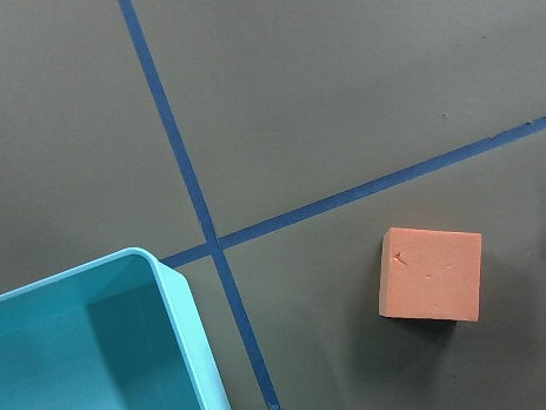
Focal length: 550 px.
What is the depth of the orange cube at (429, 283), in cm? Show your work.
Real size ≈ 5.8 cm
Edge pixels: (428, 317), (432, 231)
Size in the image = √((432 − 428)² + (317 − 231)²) = 86 px
Depth = focal length × real size ÷ size in the image = 550 × 5.8 ÷ 86 = 37.1 cm
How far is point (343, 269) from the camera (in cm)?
42.6
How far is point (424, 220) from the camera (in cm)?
42.9
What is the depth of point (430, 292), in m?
0.367
